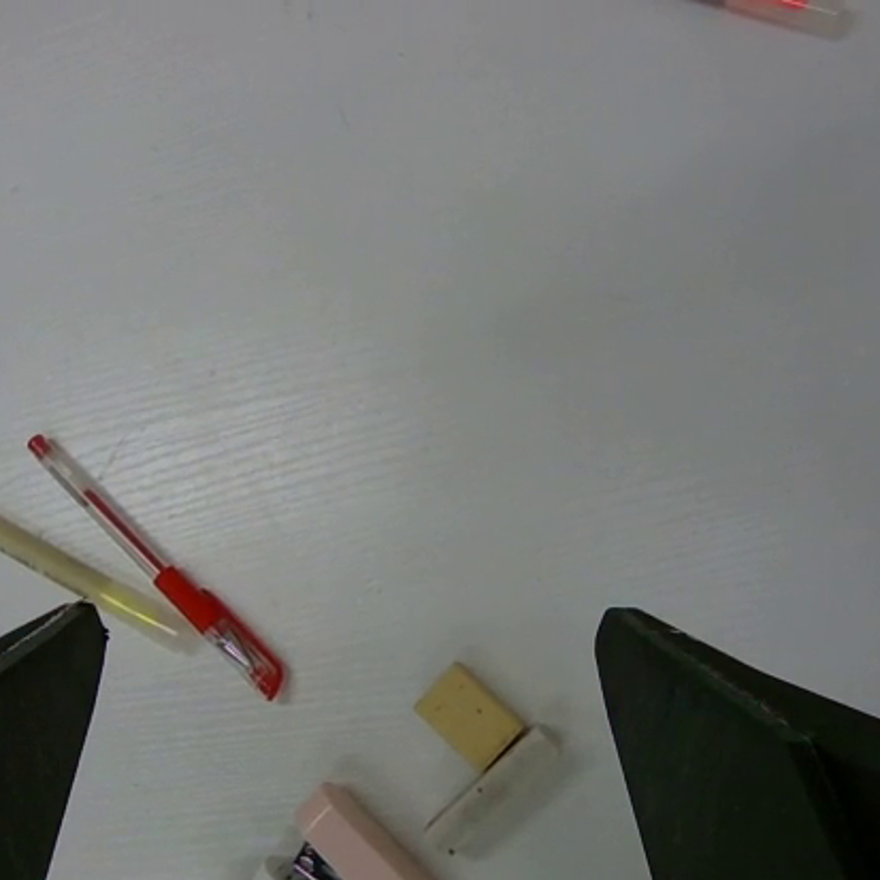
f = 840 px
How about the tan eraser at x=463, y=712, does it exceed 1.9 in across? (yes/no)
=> no
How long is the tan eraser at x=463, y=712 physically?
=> 1.2 in
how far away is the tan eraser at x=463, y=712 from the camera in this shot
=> 11.3 in
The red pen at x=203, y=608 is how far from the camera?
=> 12.5 in
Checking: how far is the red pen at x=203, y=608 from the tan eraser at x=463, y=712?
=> 4.1 in
